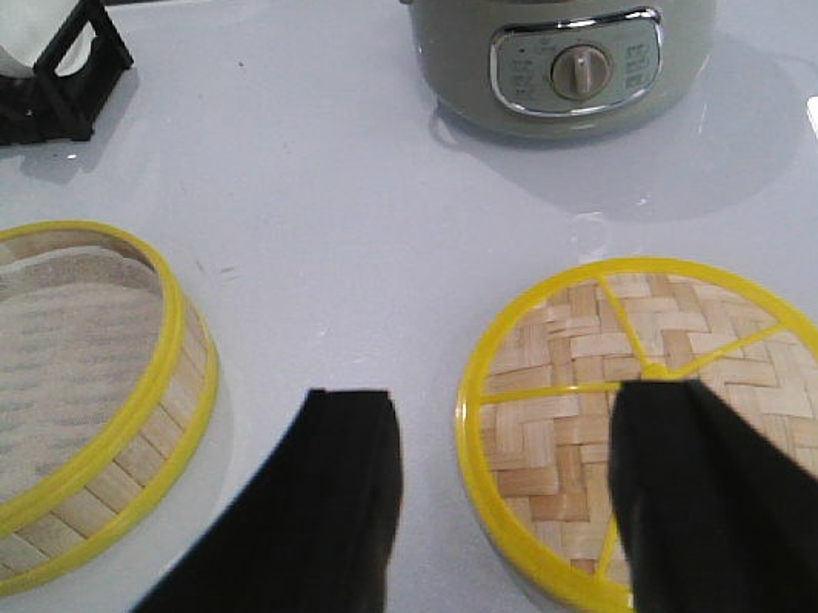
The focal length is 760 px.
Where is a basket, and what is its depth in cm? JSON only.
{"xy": [111, 360], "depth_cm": 45.9}
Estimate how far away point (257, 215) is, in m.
0.578
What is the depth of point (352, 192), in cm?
58.5
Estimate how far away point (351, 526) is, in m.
0.078
